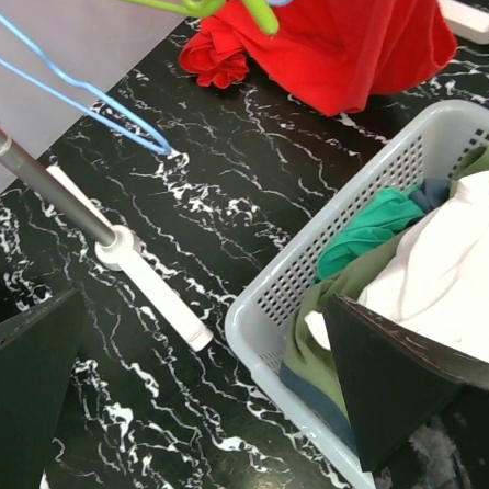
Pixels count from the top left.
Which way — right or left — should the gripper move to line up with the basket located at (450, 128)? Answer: Right
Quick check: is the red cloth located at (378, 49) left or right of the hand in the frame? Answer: Right
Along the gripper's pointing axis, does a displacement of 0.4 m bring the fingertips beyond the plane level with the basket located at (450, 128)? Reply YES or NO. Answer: YES
